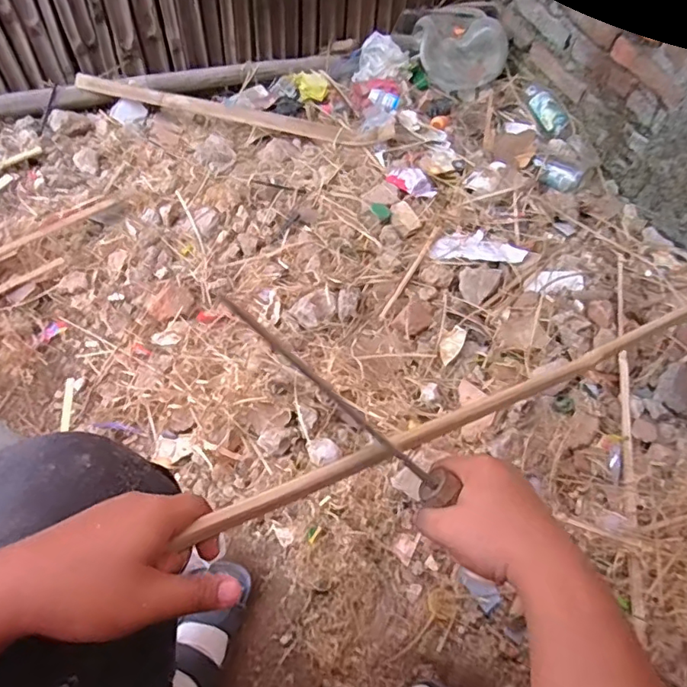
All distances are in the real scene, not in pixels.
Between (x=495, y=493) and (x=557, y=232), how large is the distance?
0.868 meters

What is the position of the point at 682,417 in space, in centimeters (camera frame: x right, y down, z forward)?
(54.5, 11.9, 85.4)

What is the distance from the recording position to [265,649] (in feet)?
2.291

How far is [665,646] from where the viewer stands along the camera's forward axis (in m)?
0.669

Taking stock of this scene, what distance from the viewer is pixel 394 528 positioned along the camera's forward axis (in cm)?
78.0

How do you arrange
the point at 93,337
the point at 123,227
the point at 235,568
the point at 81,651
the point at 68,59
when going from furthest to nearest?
the point at 68,59, the point at 123,227, the point at 93,337, the point at 235,568, the point at 81,651

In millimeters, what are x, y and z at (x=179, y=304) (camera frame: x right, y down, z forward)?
(-291, -69, 941)

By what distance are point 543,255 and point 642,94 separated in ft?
1.356

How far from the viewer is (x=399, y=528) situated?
78.2 centimetres

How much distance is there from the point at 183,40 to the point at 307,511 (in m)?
1.099

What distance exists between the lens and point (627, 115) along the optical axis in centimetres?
114.1

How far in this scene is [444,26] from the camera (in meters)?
1.387

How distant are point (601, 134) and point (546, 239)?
1.079 ft

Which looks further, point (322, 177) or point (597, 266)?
point (322, 177)

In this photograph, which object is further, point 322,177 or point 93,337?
point 322,177

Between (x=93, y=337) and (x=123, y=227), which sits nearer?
(x=93, y=337)

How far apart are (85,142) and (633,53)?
46.40 inches

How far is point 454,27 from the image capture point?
1378 millimetres

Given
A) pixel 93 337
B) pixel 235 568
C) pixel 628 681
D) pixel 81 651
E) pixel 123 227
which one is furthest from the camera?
pixel 123 227

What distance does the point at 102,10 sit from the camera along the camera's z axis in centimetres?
111.7

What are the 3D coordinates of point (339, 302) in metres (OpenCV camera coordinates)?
(-0.007, -0.075, 0.968)

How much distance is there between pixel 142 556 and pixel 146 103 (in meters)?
1.163

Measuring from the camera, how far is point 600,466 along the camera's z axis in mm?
814
